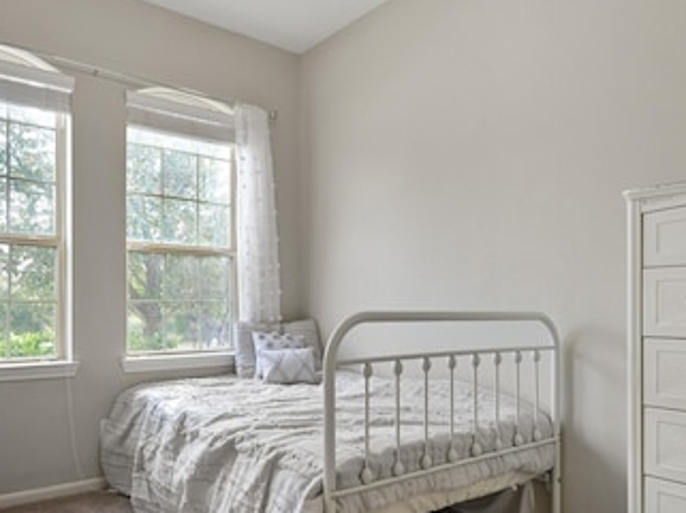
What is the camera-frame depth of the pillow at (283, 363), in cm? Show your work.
Edge pixels: (256, 366), (317, 365)
Physical size across the line of sight ≈ 36.3 cm
Size in the image = sqrt((317 - 256)^2 + (366 - 365)^2) = 61 px
Focal length ≈ 550 px
Distance = focal length * physical size / size in the image = 550 * 36.3 / 61 = 327.3 cm
